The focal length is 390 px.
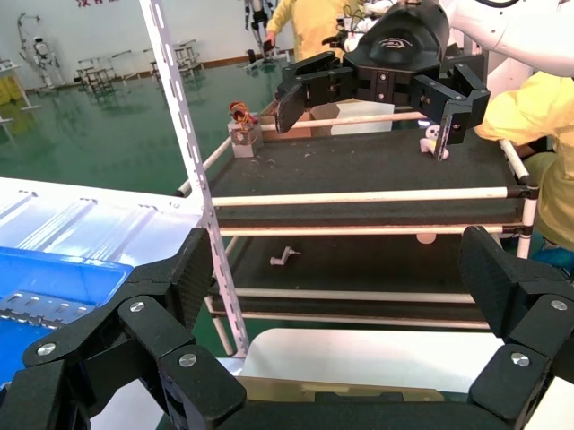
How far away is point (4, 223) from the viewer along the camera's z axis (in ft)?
2.19

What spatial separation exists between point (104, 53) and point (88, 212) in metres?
6.42

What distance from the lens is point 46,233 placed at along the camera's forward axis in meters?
0.64

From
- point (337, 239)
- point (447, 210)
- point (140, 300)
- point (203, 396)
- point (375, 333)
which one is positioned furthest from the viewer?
point (337, 239)

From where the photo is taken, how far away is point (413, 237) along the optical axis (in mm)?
1586

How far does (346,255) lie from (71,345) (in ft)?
4.88

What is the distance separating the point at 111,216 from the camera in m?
0.69

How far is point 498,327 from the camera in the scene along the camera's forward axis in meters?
0.12

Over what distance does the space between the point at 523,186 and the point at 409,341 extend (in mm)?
686

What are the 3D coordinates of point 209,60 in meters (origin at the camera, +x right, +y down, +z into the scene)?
(-1.170, -2.358, 6.045)

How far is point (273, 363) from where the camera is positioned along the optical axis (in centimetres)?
72.6

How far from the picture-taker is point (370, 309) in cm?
133.7

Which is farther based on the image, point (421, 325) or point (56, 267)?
point (421, 325)

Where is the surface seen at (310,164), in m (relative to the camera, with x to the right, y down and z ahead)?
(0.094, -0.195, 1.507)

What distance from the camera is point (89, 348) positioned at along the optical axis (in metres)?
0.10

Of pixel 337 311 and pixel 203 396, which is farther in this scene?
pixel 337 311

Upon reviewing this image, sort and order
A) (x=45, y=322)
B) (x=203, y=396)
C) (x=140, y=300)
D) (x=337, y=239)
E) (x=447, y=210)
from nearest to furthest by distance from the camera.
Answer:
(x=203, y=396), (x=140, y=300), (x=45, y=322), (x=447, y=210), (x=337, y=239)

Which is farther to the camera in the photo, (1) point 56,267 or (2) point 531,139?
(2) point 531,139

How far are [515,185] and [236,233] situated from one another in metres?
0.87

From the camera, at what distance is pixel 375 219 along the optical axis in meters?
1.13

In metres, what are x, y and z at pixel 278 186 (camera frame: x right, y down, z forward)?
(-0.027, -0.099, 1.384)

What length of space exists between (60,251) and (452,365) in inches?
27.24

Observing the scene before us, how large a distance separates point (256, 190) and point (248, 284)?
1.220 feet
